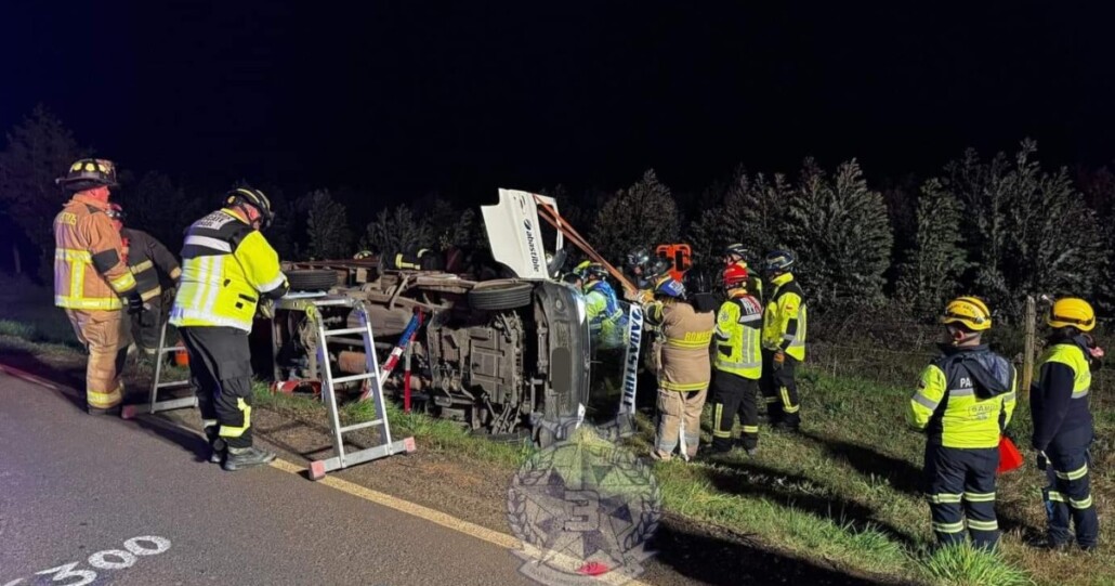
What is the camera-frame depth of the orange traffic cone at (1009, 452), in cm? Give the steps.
Opposite edges: (1005, 435), (1005, 473)
Physical size across the line of sight ≈ 20.3 cm
Apparent size = 473 − 435 = 38 px
Focal length ≈ 760 px
Distance from the camera = focal length × physical size ÷ apparent size = 760 × 20.3 ÷ 38 = 406.0 cm
